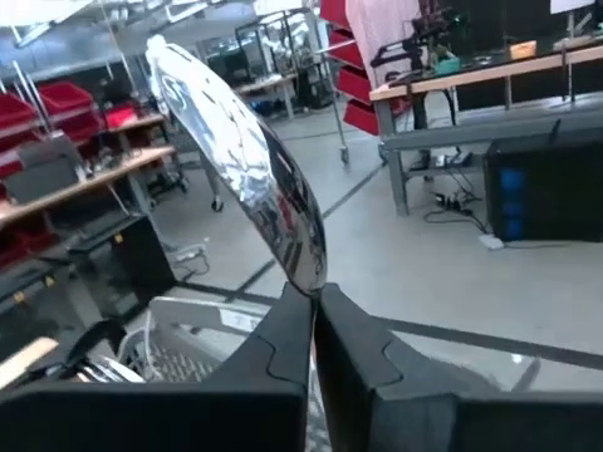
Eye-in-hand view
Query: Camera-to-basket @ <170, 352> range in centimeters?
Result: About 31 cm.
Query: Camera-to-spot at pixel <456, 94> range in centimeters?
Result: About 255 cm.
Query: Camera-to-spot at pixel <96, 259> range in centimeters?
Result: About 221 cm.
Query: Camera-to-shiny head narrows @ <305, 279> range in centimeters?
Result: About 9 cm.
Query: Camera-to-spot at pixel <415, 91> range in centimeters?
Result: About 228 cm.
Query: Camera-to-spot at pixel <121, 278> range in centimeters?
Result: About 235 cm.
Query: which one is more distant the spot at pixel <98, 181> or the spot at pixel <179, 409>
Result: The spot at pixel <98, 181> is further.
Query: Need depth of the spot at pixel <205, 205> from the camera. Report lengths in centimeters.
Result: 406 cm from the camera.
